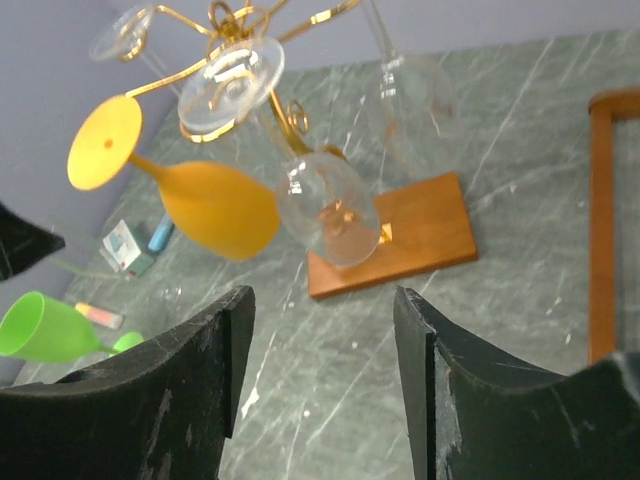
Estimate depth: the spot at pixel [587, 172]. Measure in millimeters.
The depth is 476 millimeters.
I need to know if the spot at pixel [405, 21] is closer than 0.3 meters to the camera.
No
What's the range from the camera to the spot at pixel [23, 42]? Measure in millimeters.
Roughly 770 millimeters from the viewpoint.
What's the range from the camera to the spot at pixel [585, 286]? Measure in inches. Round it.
It's 17 inches away.
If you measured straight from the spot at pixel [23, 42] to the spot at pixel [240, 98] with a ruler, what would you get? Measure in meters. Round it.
Approximately 0.76 meters.
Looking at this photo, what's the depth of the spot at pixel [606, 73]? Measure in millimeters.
Depth: 523 millimeters.
